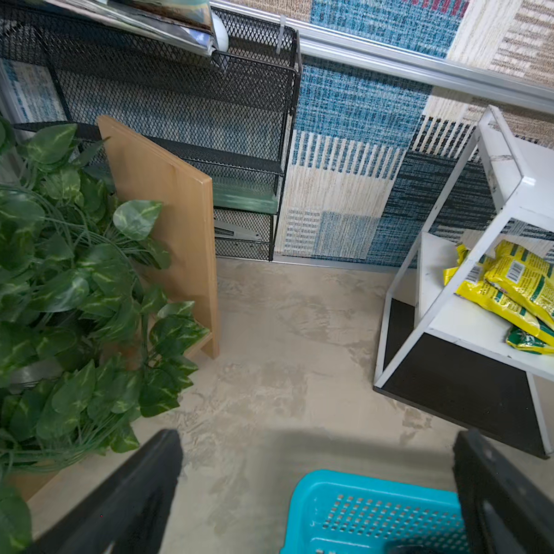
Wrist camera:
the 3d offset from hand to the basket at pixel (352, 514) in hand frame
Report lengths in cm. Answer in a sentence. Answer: My fingers reach the basket at pixel (352, 514) once I move 3.5 cm to the right, 29.4 cm down and 12.9 cm forward.
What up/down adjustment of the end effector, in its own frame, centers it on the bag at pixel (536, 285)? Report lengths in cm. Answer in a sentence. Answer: The up/down offset of the bag at pixel (536, 285) from the tool axis, in the tool frame, is 10.7 cm down.
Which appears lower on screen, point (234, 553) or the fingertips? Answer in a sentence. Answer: Point (234, 553) is lower in the image.
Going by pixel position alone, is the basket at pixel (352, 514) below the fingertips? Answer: Yes.
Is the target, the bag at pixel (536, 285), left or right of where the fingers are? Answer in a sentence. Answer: Measured against the claw, the bag at pixel (536, 285) lies right.
